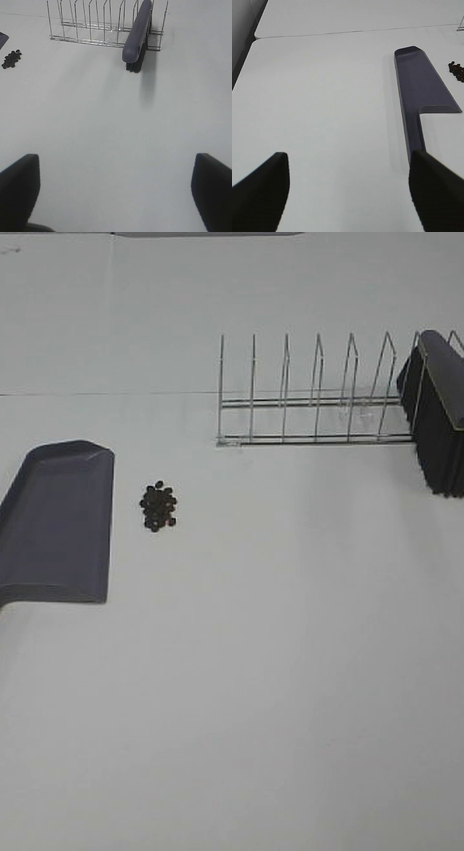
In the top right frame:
how far the point at (x=447, y=172) from the beans @ (x=459, y=72)
Answer in a sentence. -> The Euclidean distance from the point at (x=447, y=172) to the beans @ (x=459, y=72) measures 45.9 centimetres.
how far away is the point at (x=288, y=144) from the dustpan @ (x=421, y=87)
Answer in a sentence. -> Measured in 3D, the distance from the dustpan @ (x=421, y=87) to the point at (x=288, y=144) is 24.2 centimetres.
Depth check: which is nearer the camera, the point at (x=288, y=144) or the dustpan @ (x=421, y=87)? Answer in a sentence. -> In the comparison between the point at (x=288, y=144) and the dustpan @ (x=421, y=87), the closer to the camera is the point at (x=288, y=144).
Could you estimate how far the point at (x=296, y=160) is from the camera? Answer in a sentence. -> The point at (x=296, y=160) has a depth from the camera of 39.9 centimetres.
is the beans @ (x=459, y=72) closer than 30 centimetres to the camera
Return a boolean. -> false
Okay, how far behind the point at (x=447, y=172) does the point at (x=398, y=194) sit? Answer in a sentence. -> The distance from the camera to the point at (x=398, y=194) exceeds that to the point at (x=447, y=172) by 26.1 centimetres.
Distance from the point at (x=296, y=160) to the point at (x=324, y=121)? Answer in a sentence. -> A straight line from the point at (x=324, y=121) to the point at (x=296, y=160) would be 7.8 centimetres long.
